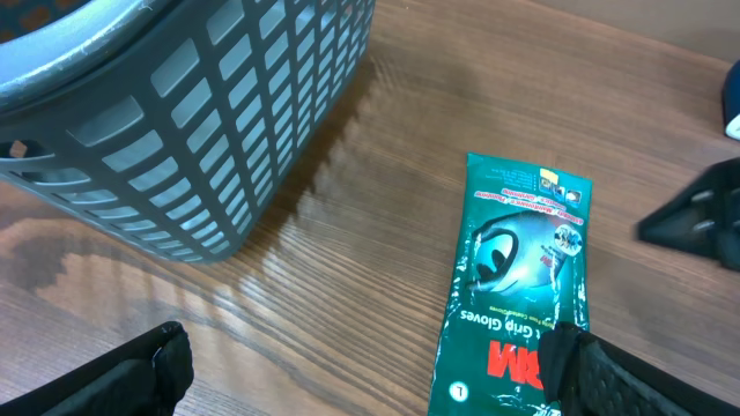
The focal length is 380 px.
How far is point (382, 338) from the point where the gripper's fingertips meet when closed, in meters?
0.262

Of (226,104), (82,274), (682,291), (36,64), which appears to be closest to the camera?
(36,64)

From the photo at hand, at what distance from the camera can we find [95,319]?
33.4 centimetres

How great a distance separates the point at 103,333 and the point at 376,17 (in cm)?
50.1

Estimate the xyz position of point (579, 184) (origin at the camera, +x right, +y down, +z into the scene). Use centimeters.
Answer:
(22.9, -2.7, 40.9)

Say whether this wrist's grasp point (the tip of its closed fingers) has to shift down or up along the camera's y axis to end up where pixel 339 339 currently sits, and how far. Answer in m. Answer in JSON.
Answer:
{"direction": "down", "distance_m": 0.084}

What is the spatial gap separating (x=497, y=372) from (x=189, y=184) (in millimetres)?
282

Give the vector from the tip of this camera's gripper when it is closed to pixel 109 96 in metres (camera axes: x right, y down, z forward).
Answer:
(-0.097, -0.076, 0.044)

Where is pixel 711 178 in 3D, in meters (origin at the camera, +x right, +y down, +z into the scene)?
(0.225, -0.020, 0.245)

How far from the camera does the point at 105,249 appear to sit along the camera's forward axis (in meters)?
0.362

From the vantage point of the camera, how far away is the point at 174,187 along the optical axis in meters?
0.204

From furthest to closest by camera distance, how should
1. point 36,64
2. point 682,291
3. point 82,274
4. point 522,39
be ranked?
point 522,39, point 682,291, point 82,274, point 36,64

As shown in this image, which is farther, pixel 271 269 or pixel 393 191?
pixel 393 191

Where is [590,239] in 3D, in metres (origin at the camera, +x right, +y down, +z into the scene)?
(0.235, 0.033, 0.400)

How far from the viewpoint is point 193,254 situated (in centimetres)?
30.2

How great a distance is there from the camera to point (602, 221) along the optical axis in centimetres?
41.1

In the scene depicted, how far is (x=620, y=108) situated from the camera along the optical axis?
1.605 feet

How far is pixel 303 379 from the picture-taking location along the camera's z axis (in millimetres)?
323

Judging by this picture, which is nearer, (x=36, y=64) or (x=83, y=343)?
(x=36, y=64)

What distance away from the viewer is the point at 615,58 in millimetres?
531

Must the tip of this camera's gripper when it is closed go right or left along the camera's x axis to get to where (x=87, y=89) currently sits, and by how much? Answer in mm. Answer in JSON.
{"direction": "left", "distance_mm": 99}

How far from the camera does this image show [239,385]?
0.319 meters

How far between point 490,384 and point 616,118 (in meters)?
0.381

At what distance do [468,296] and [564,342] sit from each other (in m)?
0.268

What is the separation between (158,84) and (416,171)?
11.94 inches

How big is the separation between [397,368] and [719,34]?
2.099 ft

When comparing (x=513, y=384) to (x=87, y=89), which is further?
(x=513, y=384)
